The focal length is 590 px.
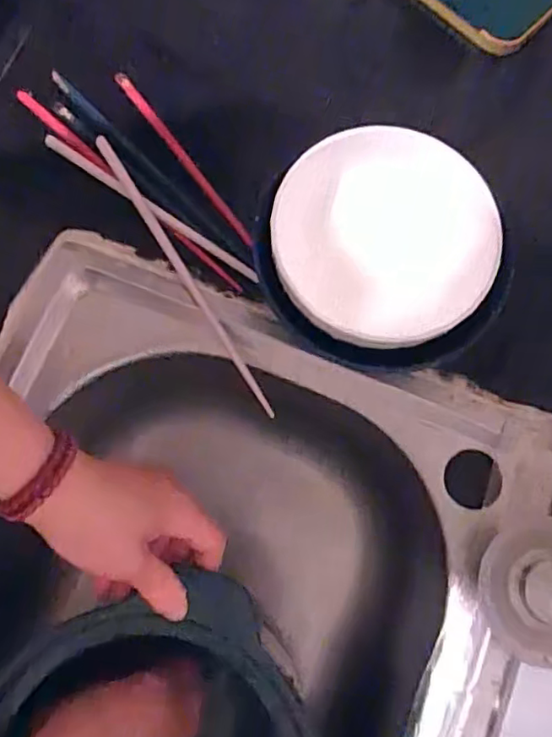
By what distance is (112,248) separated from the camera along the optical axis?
44.7 cm

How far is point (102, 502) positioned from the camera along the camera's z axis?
0.329 metres

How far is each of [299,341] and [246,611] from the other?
18.6 centimetres

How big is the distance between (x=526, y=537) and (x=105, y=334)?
12.53 inches

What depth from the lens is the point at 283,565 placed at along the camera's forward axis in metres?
0.508

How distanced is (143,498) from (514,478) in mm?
247

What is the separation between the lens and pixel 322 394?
430mm

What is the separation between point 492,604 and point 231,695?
10.76 inches

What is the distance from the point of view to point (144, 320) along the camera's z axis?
1.415ft

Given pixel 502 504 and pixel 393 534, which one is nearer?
pixel 502 504

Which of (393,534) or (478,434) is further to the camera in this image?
(393,534)

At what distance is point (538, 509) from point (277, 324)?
0.216 meters

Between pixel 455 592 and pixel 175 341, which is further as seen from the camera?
pixel 175 341

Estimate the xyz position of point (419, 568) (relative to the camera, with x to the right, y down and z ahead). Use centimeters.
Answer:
(11.4, 15.8, 46.9)

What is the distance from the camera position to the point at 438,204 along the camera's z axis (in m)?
0.400

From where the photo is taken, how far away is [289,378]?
42.8 cm

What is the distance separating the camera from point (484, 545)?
39.3 centimetres

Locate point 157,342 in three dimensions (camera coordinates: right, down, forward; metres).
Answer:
(-0.086, -0.019, 0.431)

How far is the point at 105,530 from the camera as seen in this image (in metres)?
0.328

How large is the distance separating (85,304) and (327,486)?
0.246 m

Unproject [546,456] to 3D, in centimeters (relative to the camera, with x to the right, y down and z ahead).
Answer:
(18.6, 6.1, 40.7)
